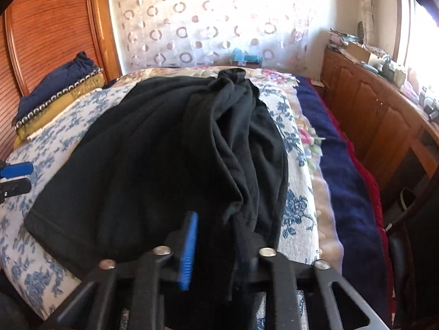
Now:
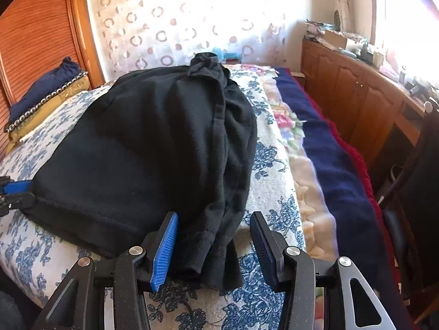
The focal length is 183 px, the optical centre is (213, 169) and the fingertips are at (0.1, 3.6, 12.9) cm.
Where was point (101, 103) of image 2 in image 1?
[115, 113]
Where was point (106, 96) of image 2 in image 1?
[121, 106]
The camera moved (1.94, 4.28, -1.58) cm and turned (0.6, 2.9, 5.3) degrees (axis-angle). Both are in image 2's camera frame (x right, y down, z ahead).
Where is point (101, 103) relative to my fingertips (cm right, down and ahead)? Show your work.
In image 1: (115, 113)
Lens distortion: too large to triangulate
Estimated depth: about 21.2 cm
Right of the camera: about -15.9 cm
Down from the camera: about -9.4 cm
From the fingertips = (right, down, depth) - fingertips = (-15.9, -9.4, 21.2) - (0.1, 3.6, 12.9) = (-16.0, -13.0, 8.3) cm
Would the fingertips close on that exact spot? no
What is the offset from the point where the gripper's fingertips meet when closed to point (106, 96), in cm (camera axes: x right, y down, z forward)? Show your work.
In image 1: (121, 106)
Lens distortion: too large to triangulate
Estimated depth: about 22.0 cm
Right of the camera: about -15.8 cm
Down from the camera: about -10.7 cm
From the fingertips = (right, down, depth) - fingertips = (-15.8, -10.7, 22.0) - (0.1, 3.6, 12.9) = (-15.9, -14.3, 9.1) cm
Would the fingertips close on that exact spot? no
